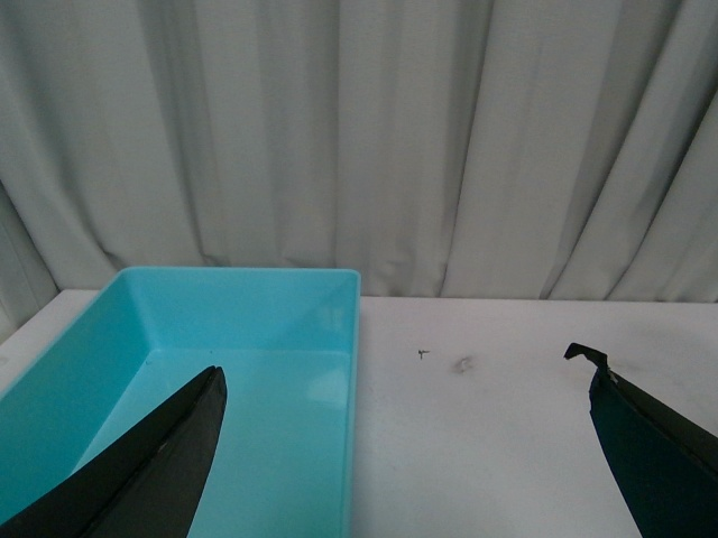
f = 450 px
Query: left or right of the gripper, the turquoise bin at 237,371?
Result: left
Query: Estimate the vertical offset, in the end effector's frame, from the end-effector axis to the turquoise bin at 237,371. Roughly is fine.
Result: down: 25 cm
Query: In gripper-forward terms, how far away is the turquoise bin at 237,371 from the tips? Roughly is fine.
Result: 28 cm
